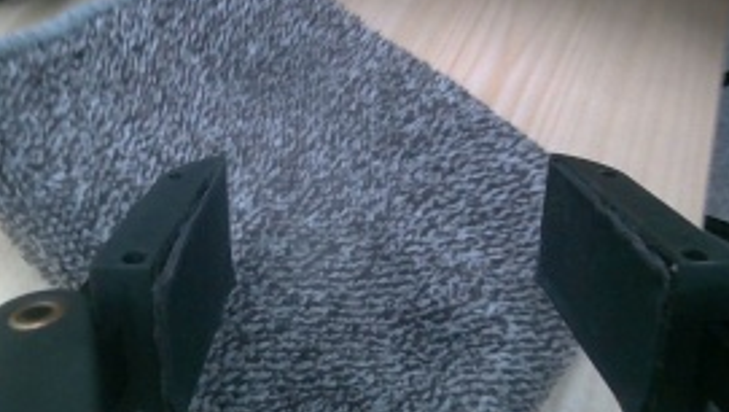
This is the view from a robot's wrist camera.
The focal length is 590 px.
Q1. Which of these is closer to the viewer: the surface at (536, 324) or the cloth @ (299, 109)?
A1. the surface at (536, 324)

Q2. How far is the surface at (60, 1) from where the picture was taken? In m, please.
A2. 0.175 m

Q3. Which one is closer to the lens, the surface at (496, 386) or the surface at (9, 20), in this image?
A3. the surface at (496, 386)

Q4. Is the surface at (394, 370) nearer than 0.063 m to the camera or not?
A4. no

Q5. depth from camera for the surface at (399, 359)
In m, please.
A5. 0.123 m

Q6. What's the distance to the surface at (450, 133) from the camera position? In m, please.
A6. 0.169 m

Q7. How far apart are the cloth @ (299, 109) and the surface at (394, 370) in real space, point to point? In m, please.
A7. 0.079 m

